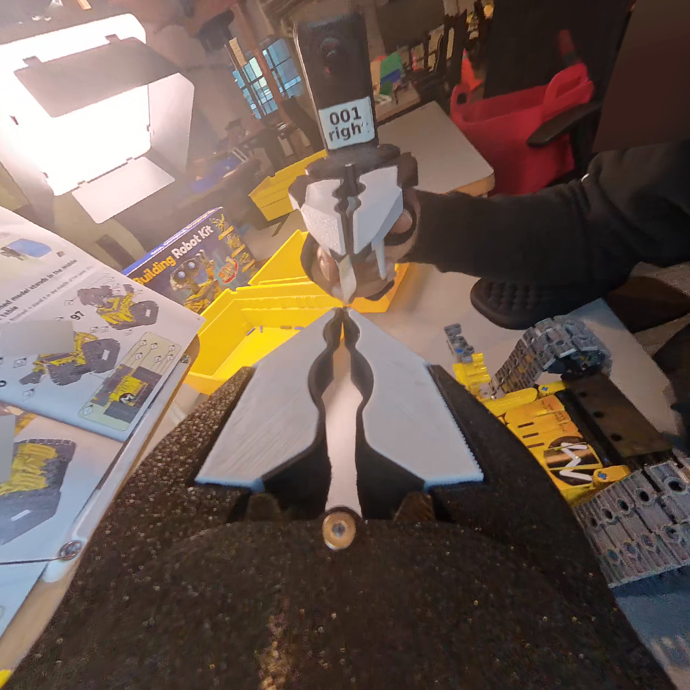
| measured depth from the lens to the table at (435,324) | 46 cm |
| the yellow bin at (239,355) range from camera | 62 cm |
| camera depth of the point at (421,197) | 29 cm |
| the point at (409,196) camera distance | 25 cm |
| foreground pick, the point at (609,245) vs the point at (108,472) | The point at (108,472) |
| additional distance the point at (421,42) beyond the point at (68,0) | 125 cm |
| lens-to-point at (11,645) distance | 19 cm |
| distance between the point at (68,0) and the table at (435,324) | 474 cm |
